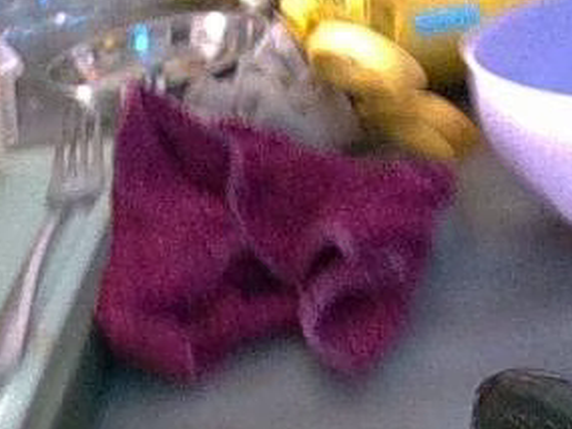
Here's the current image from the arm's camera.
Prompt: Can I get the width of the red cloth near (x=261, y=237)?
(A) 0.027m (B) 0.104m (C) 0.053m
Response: B

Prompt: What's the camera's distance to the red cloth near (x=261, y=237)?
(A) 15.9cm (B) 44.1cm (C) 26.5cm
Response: C

